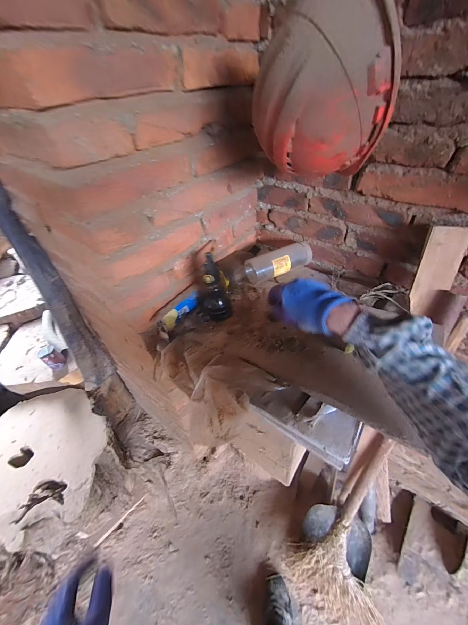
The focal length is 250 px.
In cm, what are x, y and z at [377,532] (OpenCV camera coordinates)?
(64.6, 98.8, 112.2)

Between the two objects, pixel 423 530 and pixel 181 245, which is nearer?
pixel 181 245

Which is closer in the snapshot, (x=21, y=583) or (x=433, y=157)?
(x=433, y=157)

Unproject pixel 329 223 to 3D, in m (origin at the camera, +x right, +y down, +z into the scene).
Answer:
(0.266, -0.247, 0.692)

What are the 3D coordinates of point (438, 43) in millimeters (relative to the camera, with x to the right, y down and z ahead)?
(333, -438, 406)

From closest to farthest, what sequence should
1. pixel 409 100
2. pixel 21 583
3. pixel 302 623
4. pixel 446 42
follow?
pixel 446 42 → pixel 409 100 → pixel 21 583 → pixel 302 623

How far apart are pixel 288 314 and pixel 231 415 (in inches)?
8.34

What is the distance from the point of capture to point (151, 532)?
1177mm

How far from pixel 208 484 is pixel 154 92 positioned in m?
1.521

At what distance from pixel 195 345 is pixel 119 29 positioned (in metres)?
0.533

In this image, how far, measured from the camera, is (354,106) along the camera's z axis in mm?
337

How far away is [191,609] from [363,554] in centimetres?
74.0

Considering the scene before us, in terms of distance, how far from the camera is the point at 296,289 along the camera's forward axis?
39.7 cm

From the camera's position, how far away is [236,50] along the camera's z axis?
1.677 feet

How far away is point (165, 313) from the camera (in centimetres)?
61.1

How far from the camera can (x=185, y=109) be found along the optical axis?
1.555 ft

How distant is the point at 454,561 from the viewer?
3.292ft

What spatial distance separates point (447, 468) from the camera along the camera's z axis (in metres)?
0.301

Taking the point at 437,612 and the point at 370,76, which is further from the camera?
the point at 437,612

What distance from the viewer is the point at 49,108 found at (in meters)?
0.326

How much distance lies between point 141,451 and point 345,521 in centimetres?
103.8

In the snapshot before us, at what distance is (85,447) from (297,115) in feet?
3.793

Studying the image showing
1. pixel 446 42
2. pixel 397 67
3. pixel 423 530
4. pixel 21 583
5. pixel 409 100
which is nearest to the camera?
pixel 397 67
